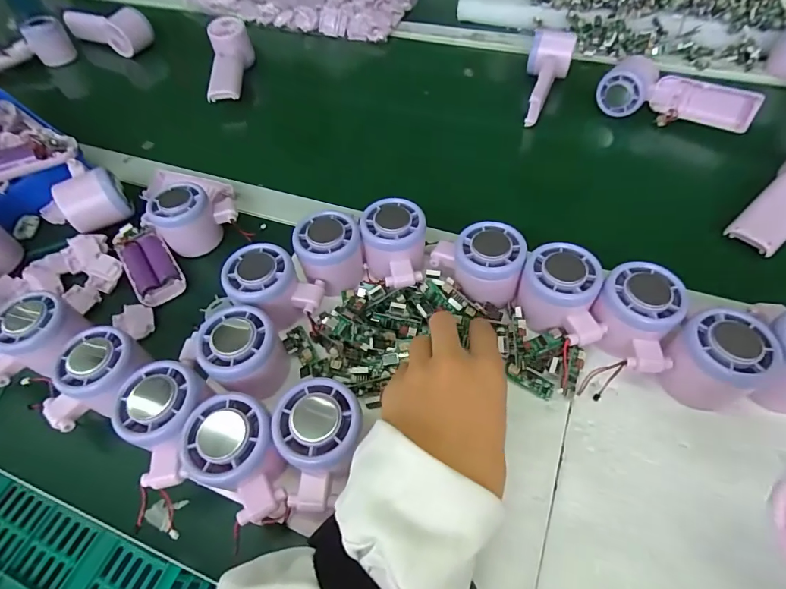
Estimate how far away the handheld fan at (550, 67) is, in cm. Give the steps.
Edge pixels: (557, 30), (530, 127)
Actual span ≈ 13.0 cm
Span in the image = √((557 − 530)² + (127 − 30)²) = 101 px
Focal length ≈ 430 px
Depth = focal length × actual span ÷ span in the image = 430 × 13.0 ÷ 101 = 55.3 cm
